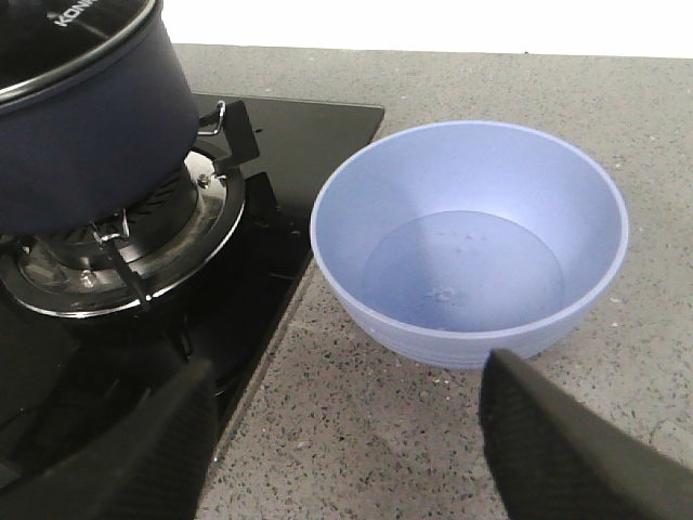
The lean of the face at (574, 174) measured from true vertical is 32 degrees.
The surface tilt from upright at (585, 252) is 23 degrees.
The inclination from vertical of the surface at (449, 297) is 85 degrees.
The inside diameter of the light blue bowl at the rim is 13.9 centimeters.
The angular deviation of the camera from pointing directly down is 42 degrees.
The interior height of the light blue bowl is 6.5 centimeters.
